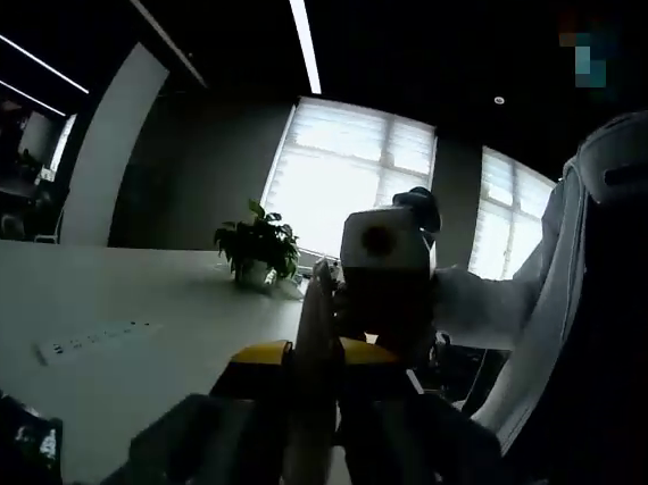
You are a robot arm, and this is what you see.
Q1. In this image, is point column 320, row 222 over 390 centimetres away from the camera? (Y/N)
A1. N

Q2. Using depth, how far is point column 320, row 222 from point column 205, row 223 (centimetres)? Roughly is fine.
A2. 132

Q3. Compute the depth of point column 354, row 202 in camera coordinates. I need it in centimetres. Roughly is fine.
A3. 254

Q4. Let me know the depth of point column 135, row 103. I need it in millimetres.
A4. 1725

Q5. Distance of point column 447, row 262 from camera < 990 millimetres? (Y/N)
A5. N

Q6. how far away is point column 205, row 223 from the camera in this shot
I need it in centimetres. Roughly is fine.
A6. 250

